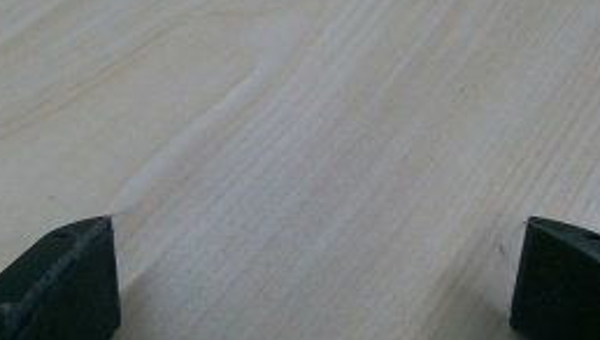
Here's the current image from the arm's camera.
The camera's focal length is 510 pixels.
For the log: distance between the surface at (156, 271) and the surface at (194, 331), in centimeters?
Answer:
Somewhere around 1.6 cm.
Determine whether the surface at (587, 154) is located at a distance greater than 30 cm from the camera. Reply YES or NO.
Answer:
NO
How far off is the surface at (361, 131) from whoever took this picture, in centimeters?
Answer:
The camera is 12.7 cm from the surface at (361, 131).
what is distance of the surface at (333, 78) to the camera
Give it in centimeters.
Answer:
Depth: 13.7 cm.
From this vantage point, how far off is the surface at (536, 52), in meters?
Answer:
Its depth is about 0.146 m.
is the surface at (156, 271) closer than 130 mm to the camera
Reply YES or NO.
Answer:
YES
